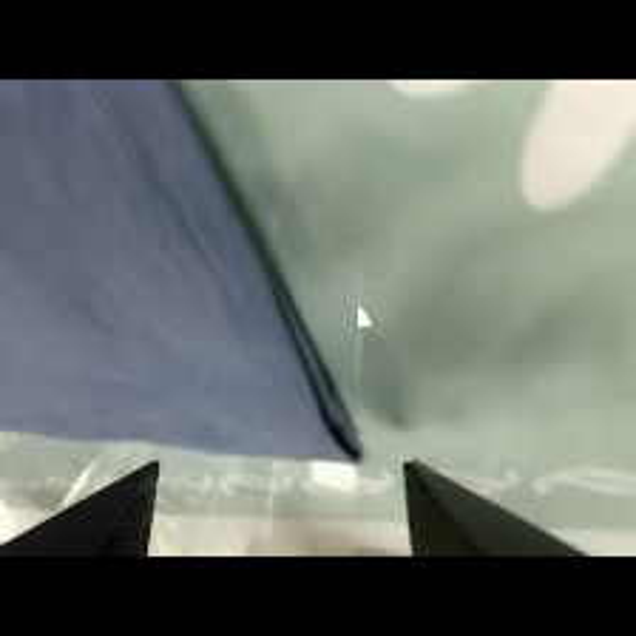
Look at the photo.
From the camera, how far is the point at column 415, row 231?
14.0 centimeters
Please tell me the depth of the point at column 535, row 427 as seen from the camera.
17.0 centimeters
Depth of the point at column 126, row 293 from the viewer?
19.0 centimeters
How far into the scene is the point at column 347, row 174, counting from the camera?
13.6 centimeters
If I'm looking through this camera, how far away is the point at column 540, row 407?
16.4 centimeters
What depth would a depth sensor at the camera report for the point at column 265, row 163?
14.2 centimeters
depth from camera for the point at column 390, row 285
15.4 centimeters
